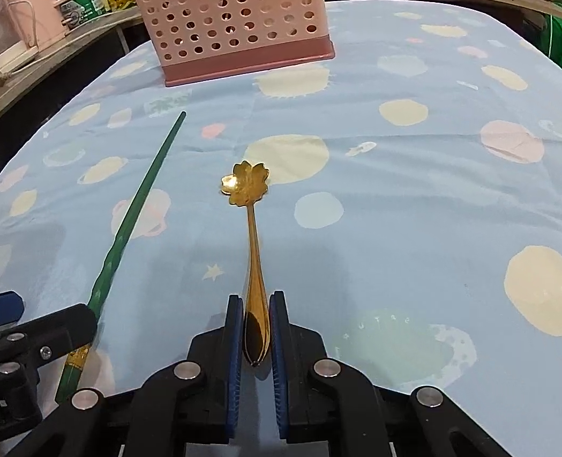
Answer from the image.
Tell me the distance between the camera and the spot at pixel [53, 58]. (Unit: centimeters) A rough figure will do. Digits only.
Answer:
41
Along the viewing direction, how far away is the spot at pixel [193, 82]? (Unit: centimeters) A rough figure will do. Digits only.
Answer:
31
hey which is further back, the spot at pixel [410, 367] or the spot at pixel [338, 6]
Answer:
spot at pixel [338, 6]
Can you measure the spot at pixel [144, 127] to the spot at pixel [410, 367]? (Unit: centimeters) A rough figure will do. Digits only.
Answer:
27
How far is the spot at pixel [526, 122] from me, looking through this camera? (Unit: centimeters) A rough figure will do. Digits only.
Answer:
18
